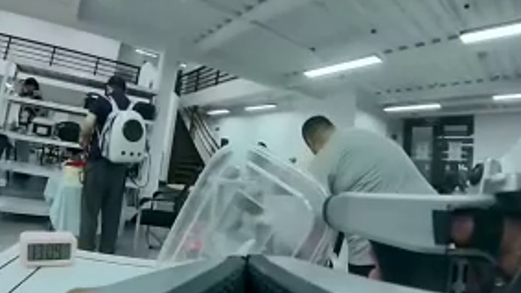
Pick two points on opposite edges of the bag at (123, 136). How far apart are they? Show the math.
True span ≈ 42.8 cm
Edges: (123, 109), (123, 163)
Apparent span = 163 - 109 = 54 px
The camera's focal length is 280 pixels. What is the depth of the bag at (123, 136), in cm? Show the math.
Depth = focal length * true span / apparent span = 280 * 42.8 / 54 = 221.9 cm
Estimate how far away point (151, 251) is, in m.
2.555
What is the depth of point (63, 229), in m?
2.107
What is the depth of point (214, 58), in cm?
452.3
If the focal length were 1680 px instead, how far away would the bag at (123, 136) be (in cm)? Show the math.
Depth = focal length * true span / apparent span = 1680 * 42.8 / 54 = 1331.6 cm
